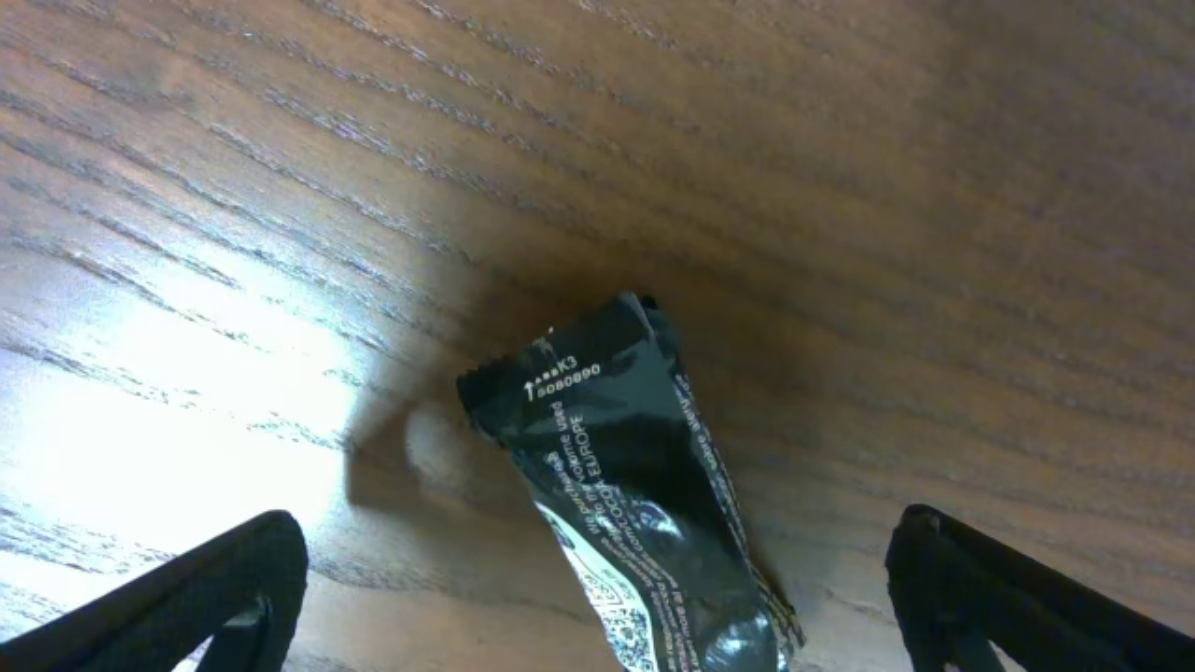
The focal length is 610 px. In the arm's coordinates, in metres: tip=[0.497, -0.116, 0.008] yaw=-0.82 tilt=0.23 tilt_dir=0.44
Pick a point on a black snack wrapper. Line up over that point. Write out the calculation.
Black snack wrapper: at (583, 402)
Going straight down, the gripper lands at: (590, 555)
Error right in the image ≈ -0.001 m
Error up in the image ≈ 0.025 m
Image right, in the arm's axes = (cos(yaw), sin(yaw)) = (cos(-0.82), sin(-0.82)) = (0.682, -0.731)
Image up, in the arm's axes = (-sin(yaw), cos(yaw)) = (0.731, 0.682)
Move = error right * image right + error up * image up = -0.001 * (0.682, -0.731) + 0.025 * (0.731, 0.682) = (0.018, 0.018) m
New position = tip + move = (0.497, -0.116) + (0.018, 0.018) = (0.515, -0.098) m
Length of the move = sqrt(0.018^2 + 0.018^2) = 0.025 m
Lined up to begin with (within 0.02 m)? 0.025 >= 0.02, so no
